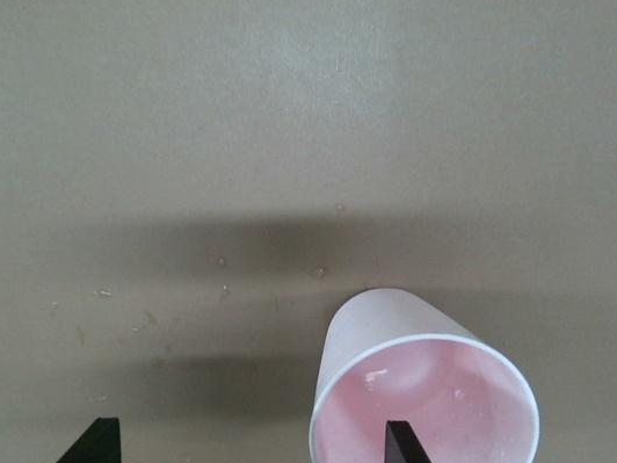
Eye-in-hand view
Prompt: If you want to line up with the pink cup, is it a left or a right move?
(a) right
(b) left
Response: a

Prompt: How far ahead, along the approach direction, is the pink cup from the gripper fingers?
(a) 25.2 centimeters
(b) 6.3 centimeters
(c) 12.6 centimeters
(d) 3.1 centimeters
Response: b

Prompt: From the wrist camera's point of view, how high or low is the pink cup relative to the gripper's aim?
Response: up: 0.6 centimeters

